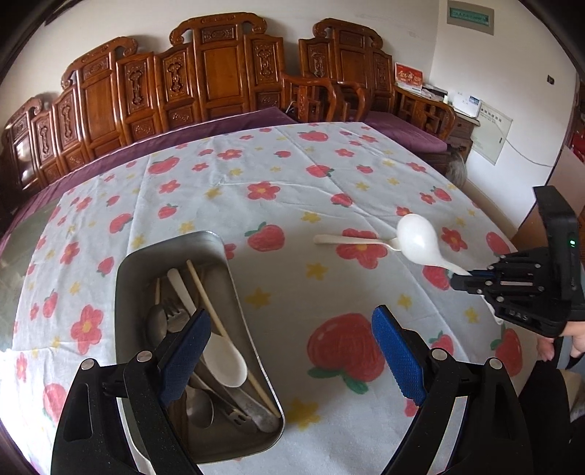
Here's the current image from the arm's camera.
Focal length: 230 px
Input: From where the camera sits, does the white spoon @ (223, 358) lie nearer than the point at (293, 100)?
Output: yes
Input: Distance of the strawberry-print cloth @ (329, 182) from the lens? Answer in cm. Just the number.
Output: 38.3
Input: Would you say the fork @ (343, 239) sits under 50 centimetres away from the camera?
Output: yes
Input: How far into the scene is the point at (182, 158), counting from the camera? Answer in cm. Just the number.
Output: 44.8
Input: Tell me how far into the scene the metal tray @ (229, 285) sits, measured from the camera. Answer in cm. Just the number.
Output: 24.0
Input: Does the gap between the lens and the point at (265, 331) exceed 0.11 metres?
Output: yes
